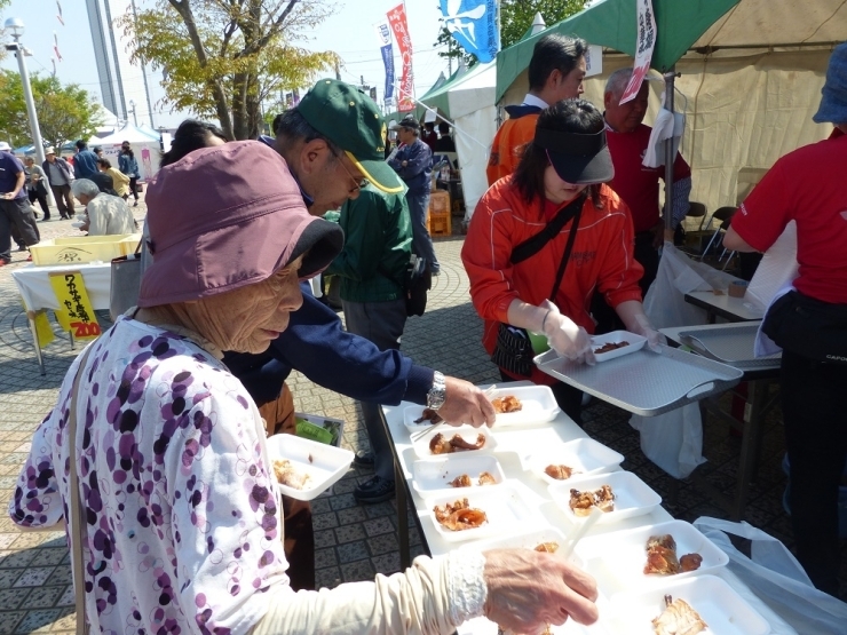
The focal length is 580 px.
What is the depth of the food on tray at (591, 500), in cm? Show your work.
Opposite edges: (568, 503), (614, 498)
Real size ≈ 13.4 cm
Size in pixels = √((614 − 568)² + (503 − 498)²) = 46 px
Distance = focal length × real size ÷ size in pixels = 580 × 13.4 ÷ 46 = 169.0 cm
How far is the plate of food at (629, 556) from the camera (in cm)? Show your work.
Opposite edges: (586, 569), (715, 544)
Real size ≈ 33.4 cm
Size in pixels = √((715 − 586)² + (569 − 544)²) = 131 px
Distance = focal length × real size ÷ size in pixels = 580 × 33.4 ÷ 131 = 147.9 cm
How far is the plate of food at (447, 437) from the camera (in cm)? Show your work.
Opposite edges: (412, 445), (492, 435)
Real size ≈ 28.5 cm
Size in pixels = √((492 − 412)² + (445 − 435)²) = 81 px
Distance = focal length × real size ÷ size in pixels = 580 × 28.5 ÷ 81 = 204.1 cm
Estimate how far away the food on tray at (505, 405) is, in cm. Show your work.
Opposite edges: (493, 406), (521, 401)
Real size ≈ 10.8 cm
Size in pixels = √((521 − 493)² + (406 − 401)²) = 28 px
Distance = focal length × real size ÷ size in pixels = 580 × 10.8 ÷ 28 = 223.7 cm
